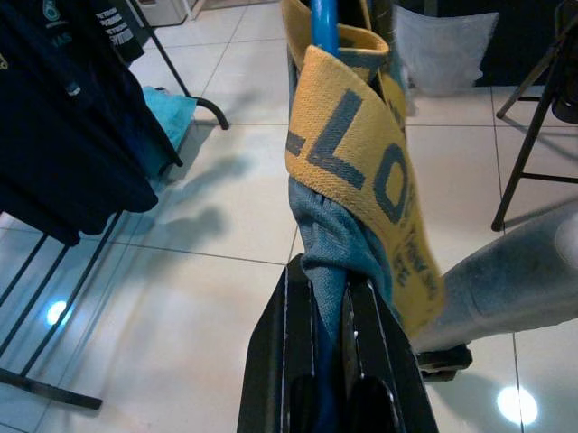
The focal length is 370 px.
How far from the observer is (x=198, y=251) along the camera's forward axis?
3.553 ft

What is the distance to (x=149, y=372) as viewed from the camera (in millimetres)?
919

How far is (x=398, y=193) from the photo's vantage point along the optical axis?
0.107 meters

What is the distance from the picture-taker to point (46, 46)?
2.503ft

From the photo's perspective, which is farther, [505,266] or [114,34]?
[114,34]

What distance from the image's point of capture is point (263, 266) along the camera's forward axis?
1015 millimetres

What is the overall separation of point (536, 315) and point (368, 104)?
36.9 cm

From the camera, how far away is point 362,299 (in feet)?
0.259

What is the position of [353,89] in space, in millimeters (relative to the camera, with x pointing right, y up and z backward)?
(15, 29, -86)

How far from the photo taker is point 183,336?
3.119 feet

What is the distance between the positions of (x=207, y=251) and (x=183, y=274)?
0.094 metres

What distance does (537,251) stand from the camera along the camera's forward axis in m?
0.320

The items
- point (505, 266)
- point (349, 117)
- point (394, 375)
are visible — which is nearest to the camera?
point (394, 375)

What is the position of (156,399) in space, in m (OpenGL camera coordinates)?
(-0.327, -0.453, -0.884)

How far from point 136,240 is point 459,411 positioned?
0.986 metres

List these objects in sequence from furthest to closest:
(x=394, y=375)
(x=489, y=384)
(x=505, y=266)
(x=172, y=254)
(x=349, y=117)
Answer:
(x=172, y=254), (x=489, y=384), (x=505, y=266), (x=349, y=117), (x=394, y=375)

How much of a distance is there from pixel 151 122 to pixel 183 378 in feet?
2.287

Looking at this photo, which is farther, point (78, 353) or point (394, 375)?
point (78, 353)

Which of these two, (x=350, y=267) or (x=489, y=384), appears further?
(x=489, y=384)

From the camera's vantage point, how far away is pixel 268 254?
103.1 cm

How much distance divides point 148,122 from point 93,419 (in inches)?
30.83

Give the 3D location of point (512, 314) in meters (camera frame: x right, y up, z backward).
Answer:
(0.227, -0.103, -0.370)

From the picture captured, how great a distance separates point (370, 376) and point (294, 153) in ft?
0.180
